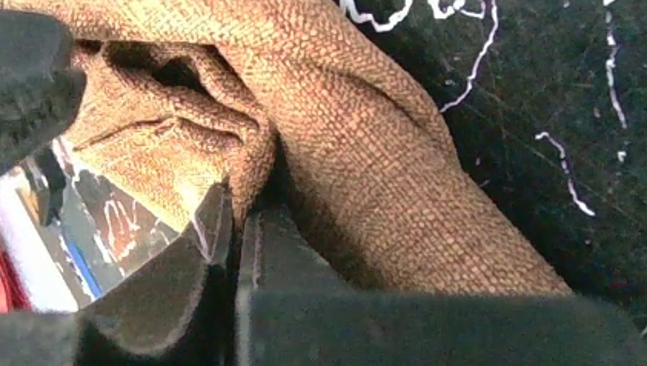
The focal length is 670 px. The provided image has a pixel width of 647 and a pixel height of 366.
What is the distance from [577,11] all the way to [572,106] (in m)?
0.013

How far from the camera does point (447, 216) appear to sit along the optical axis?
0.101m

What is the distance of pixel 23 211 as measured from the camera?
420 millimetres

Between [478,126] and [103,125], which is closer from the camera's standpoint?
[478,126]

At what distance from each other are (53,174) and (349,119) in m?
0.260

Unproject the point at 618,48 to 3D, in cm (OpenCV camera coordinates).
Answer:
(3.5, -1.6, 8.1)

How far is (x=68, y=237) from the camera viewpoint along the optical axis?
36.2 cm

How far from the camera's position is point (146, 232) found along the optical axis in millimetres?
247

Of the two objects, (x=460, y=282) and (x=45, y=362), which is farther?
(x=460, y=282)

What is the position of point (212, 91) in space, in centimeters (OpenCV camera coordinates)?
(-2.0, -1.7, 12.1)

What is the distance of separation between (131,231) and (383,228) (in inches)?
6.93

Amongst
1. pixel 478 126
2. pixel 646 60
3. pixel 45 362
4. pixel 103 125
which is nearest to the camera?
pixel 45 362

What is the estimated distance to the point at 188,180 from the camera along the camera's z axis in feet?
0.445

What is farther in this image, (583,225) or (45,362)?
(583,225)

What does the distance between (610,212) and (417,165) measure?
1.08 inches

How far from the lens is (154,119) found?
133mm

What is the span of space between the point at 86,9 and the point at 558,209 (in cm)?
8.8

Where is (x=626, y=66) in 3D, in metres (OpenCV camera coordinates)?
(0.036, -0.014, 0.081)

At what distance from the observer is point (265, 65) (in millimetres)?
110

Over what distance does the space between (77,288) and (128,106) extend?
0.280 metres

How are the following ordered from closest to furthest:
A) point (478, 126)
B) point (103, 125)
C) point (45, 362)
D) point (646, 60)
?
point (45, 362) → point (646, 60) → point (478, 126) → point (103, 125)

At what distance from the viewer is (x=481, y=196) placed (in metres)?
0.104

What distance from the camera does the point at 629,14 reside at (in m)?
0.078
